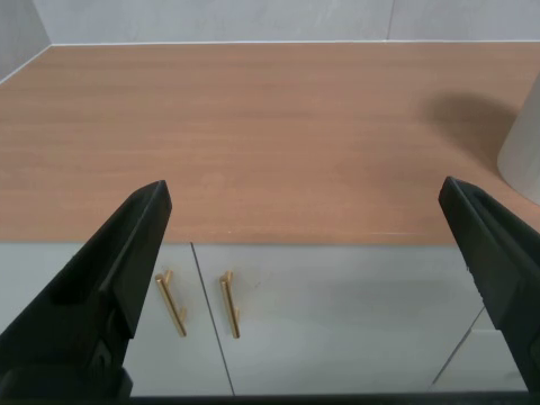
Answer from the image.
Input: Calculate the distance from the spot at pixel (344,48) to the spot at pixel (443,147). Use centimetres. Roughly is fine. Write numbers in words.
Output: forty centimetres
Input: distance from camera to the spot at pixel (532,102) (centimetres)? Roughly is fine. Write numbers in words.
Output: forty-one centimetres
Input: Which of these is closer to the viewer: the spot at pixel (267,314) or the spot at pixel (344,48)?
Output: the spot at pixel (267,314)
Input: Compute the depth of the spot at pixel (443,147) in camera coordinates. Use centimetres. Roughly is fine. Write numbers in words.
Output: fifty-two centimetres
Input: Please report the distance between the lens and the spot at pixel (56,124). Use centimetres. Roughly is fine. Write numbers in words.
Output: sixty centimetres
